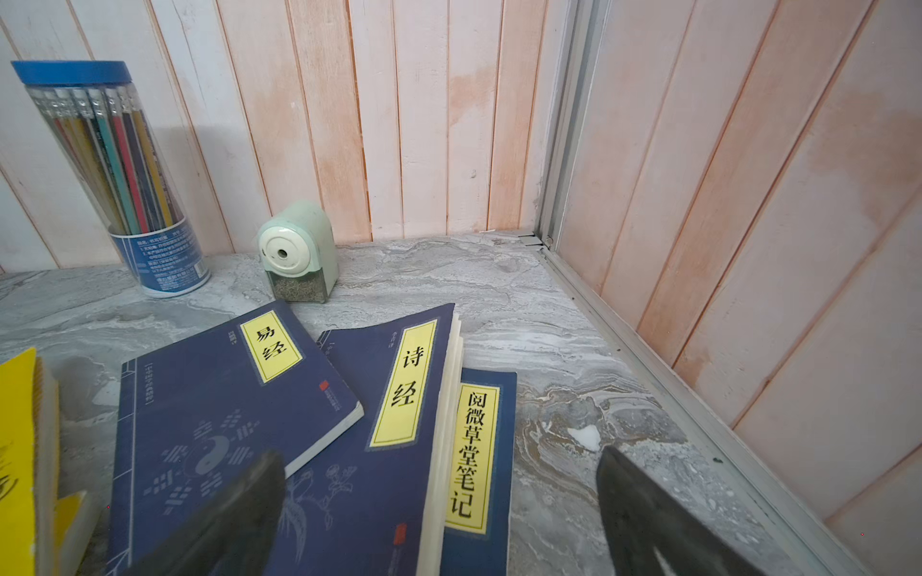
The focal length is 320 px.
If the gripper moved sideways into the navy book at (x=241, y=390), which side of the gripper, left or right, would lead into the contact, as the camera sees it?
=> Left.
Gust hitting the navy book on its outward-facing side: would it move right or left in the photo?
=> Right.
